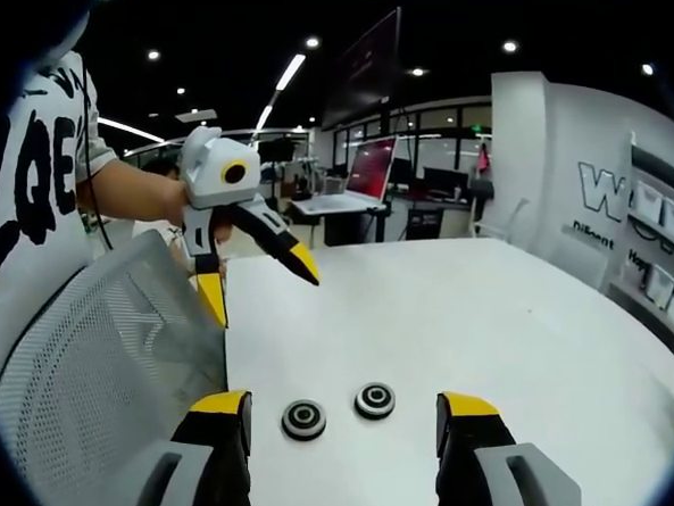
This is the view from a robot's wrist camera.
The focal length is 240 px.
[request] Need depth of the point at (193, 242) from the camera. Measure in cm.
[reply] 19.8 centimetres
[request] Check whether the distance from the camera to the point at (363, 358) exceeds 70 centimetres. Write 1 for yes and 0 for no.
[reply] 0
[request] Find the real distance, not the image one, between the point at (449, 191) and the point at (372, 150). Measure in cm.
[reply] 203.6 centimetres
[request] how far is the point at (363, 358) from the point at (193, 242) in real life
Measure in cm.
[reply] 24.4 centimetres
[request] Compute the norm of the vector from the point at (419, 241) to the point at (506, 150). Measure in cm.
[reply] 186.0 centimetres
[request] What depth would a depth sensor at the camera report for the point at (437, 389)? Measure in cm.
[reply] 23.8 centimetres
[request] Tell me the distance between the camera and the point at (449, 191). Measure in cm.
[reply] 247.7 centimetres
